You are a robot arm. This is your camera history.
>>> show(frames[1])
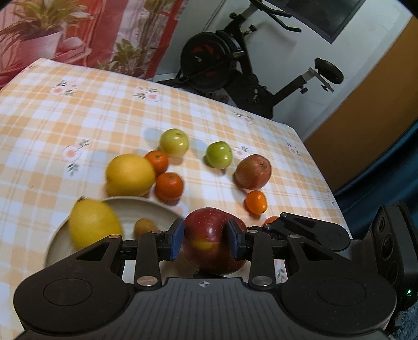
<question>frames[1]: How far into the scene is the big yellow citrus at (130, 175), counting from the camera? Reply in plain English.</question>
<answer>21.0 centimeters or so.</answer>
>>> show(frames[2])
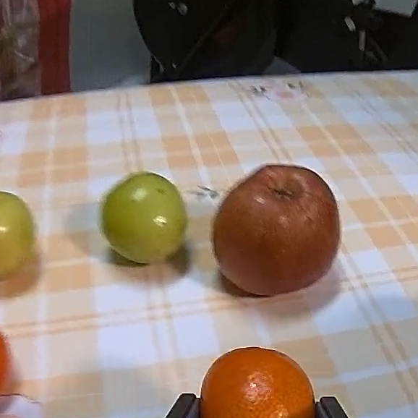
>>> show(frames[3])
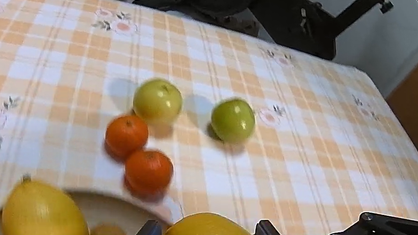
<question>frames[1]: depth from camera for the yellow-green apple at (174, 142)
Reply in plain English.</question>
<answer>That's 29.1 centimeters.</answer>
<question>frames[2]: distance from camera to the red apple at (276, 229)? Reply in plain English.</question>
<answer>Approximately 24.4 centimeters.</answer>
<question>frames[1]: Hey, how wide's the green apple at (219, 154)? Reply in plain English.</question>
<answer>It measures about 4.9 centimeters.</answer>
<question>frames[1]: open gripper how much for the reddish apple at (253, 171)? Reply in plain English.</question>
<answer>Around 7.1 centimeters, I'd say.</answer>
